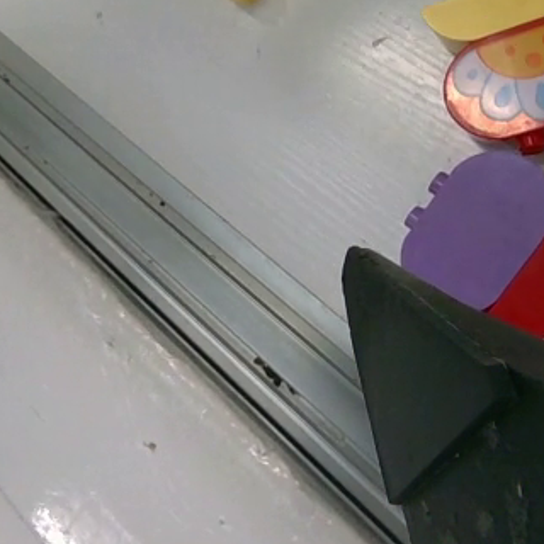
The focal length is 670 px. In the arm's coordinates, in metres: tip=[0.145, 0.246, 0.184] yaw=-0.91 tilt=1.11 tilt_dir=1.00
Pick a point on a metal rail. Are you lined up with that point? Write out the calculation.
Metal rail: at (272, 344)
Going straight down, the gripper lands at: (376, 266)
Offset right in the image ≈ -0.054 m
Offset up in the image ≈ -0.037 m
Image right, in the arm's axes = (cos(yaw), sin(yaw)) = (cos(-0.91), sin(-0.91)) = (0.614, -0.790)
Image up, in the arm's axes = (-sin(yaw), cos(yaw)) = (0.790, 0.614)
Move = offset right × image right + offset up × image up = -0.054 × (0.614, -0.790) + (-0.037) × (0.790, 0.614) = (-0.062, 0.020) m
Target = tip + move = (0.145, 0.246) + (-0.062, 0.020) = (0.083, 0.266) m
Distance to move = √((-0.062)² + 0.020²) = 0.065 m
Lined up (within 0.02 m)? 0.065 ≥ 0.02, so no
